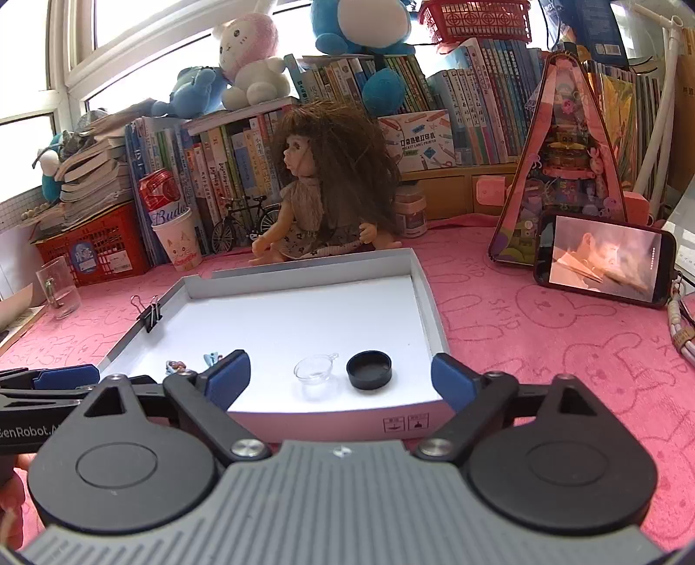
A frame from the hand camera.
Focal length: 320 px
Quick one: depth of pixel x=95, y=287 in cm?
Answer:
55.8 cm
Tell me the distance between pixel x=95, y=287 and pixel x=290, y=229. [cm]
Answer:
47.9 cm
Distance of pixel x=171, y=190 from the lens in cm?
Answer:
47.9 cm
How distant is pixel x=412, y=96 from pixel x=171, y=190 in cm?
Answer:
44.1 cm
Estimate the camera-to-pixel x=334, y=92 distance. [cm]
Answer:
51.0 cm
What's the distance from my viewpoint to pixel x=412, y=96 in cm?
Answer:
48.9 cm
